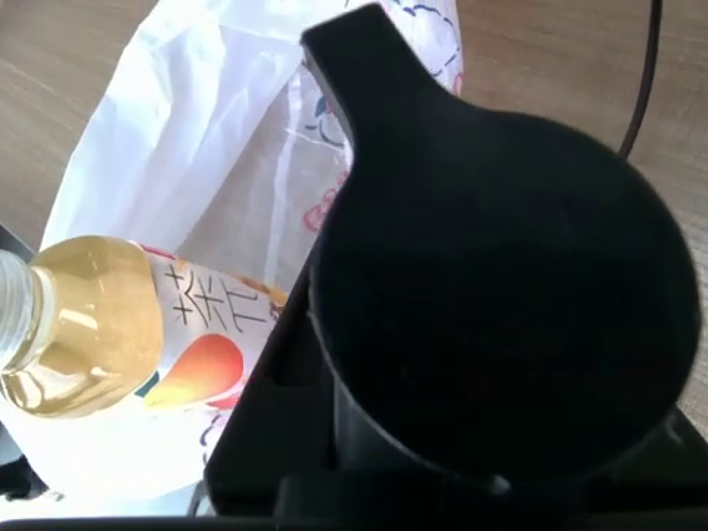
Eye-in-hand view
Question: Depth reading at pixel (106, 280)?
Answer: 183 millimetres.

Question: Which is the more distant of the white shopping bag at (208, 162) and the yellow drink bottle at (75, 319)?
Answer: The white shopping bag.

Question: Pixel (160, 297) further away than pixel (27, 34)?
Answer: No.

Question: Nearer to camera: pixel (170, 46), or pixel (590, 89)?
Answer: Pixel (590, 89).

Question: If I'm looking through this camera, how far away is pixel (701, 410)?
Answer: 199 millimetres.

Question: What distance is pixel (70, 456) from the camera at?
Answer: 227 millimetres.

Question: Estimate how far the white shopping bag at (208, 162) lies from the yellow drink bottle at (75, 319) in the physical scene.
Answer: 191 millimetres.

